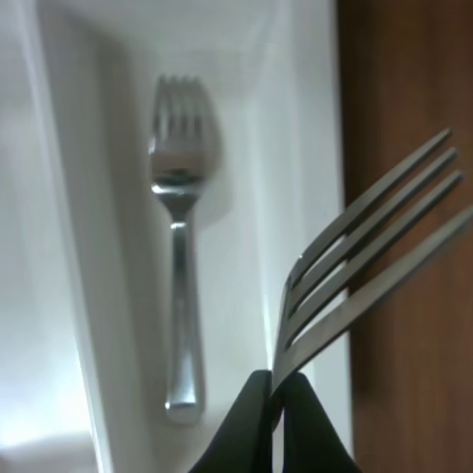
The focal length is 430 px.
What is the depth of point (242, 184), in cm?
23.9
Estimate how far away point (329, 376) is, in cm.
21.5
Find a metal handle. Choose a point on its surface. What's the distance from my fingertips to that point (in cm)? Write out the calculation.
Where the fingertips would meet: pixel (273, 391), depth ≈ 9.5 cm
Metal handle: pixel (183, 402), depth ≈ 24.6 cm
Forward = object depth − fingertip depth = 24.6 − 9.5 = 15.1 cm
Right of the fingertips ≈ -5.3 cm
Down from the fingertips ≈ 6.2 cm
Distance = √(forward² + right² + down²) = √(15.1² + (-5.3)² + 6.2²) = 17.2 cm
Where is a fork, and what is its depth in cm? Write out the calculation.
Pixel: (178, 151)
Edges: (174, 422), (179, 78)
Size in the image = √((179 − 174)² + (422 − 78)²) = 344 px
Physical size ≈ 19.2 cm
Depth = focal length × physical size / size in the image = 430 × 19.2 / 344 = 24.0 cm
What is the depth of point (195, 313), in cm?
24.0
